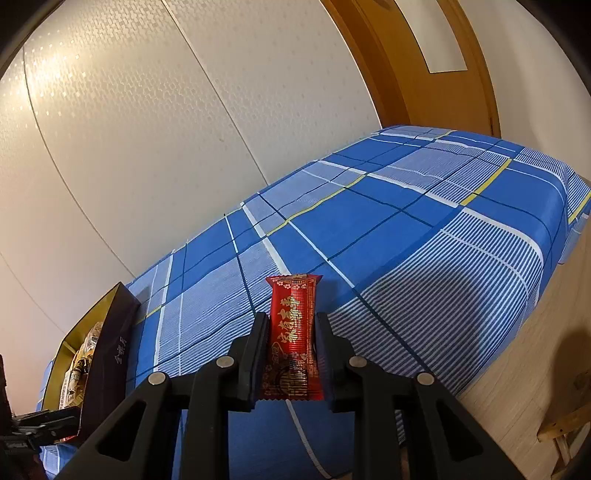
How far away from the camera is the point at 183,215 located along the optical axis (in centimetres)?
45.0

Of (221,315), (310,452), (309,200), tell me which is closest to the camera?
(310,452)

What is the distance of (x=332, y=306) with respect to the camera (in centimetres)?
16.4

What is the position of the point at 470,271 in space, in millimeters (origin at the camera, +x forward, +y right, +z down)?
(124, 128, 10)

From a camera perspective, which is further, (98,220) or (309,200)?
(98,220)

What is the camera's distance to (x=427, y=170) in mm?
242

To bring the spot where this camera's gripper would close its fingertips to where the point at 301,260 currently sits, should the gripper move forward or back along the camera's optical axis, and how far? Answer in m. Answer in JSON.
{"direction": "forward", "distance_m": 0.091}

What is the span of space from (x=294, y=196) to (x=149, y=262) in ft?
1.228

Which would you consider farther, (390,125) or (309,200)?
(390,125)

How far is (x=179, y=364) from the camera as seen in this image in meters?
0.182

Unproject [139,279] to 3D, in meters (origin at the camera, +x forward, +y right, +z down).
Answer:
(0.404, -0.321, 0.046)

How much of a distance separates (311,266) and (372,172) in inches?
7.50

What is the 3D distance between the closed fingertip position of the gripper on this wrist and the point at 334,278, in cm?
6.7

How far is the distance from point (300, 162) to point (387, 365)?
0.474m

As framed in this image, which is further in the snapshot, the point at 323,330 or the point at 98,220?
the point at 98,220

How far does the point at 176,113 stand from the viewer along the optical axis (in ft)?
1.137

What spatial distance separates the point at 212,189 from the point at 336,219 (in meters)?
0.315

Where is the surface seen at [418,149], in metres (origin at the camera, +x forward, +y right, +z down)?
(0.302, 0.212, -0.179)

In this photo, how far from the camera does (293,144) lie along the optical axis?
467 millimetres

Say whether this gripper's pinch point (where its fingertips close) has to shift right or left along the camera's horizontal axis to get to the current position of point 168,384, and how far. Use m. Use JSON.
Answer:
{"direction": "left", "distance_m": 0.045}

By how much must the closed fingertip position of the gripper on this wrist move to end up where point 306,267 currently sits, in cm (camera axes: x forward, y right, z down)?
(8.1, 1.3, -2.8)

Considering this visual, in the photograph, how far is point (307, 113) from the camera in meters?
0.442

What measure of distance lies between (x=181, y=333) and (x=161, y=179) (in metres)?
0.341

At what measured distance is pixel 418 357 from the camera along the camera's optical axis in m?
0.105

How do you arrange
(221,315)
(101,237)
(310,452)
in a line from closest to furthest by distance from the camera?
1. (310,452)
2. (221,315)
3. (101,237)

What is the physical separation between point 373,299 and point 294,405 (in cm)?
8.9

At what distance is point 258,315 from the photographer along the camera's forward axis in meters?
0.116
